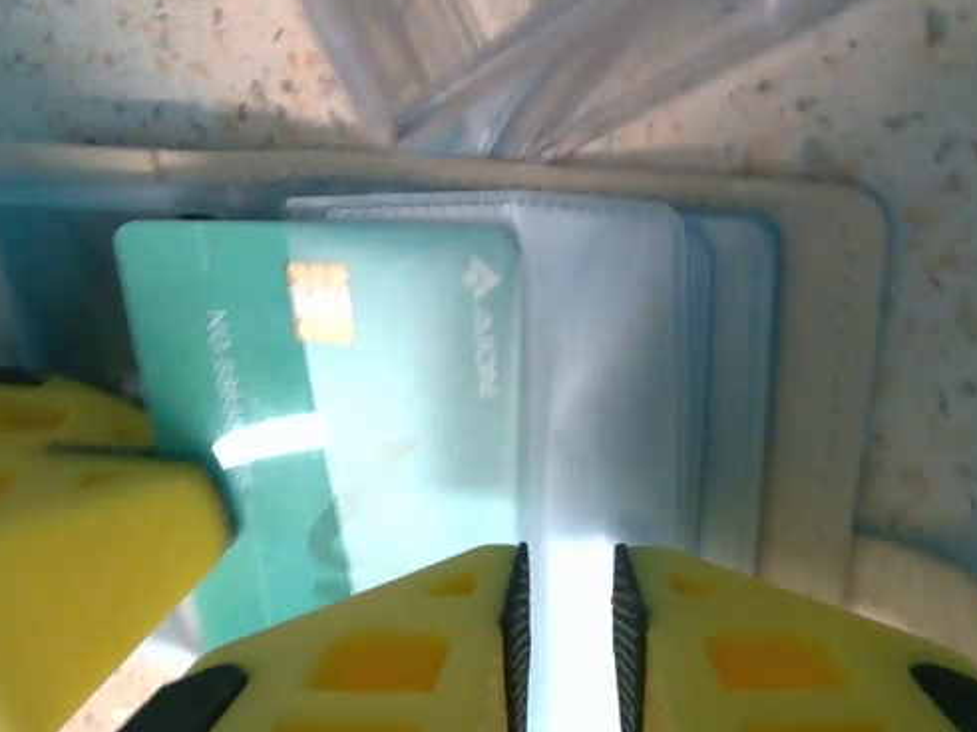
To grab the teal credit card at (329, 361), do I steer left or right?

Left

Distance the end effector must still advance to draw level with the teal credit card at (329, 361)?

Approx. 21 millimetres

